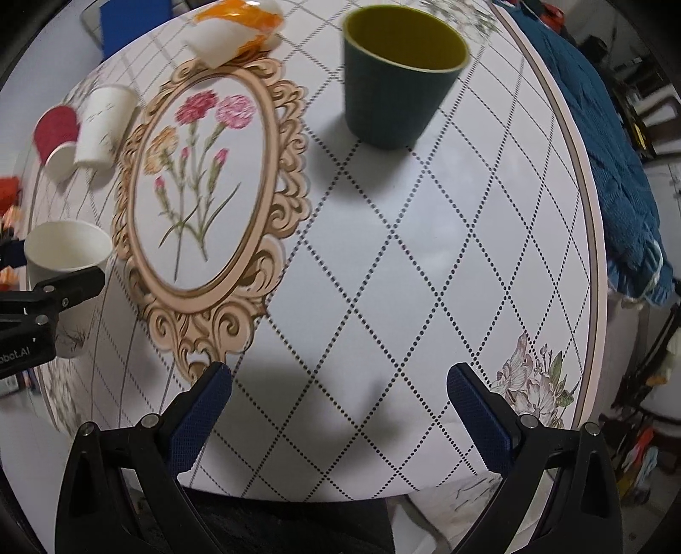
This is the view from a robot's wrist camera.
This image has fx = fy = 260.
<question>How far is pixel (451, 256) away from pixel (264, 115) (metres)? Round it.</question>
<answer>It's about 0.20 m.</answer>
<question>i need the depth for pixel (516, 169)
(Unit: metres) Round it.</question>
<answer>0.19 m from the camera.</answer>
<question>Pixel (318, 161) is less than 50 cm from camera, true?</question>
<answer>yes</answer>
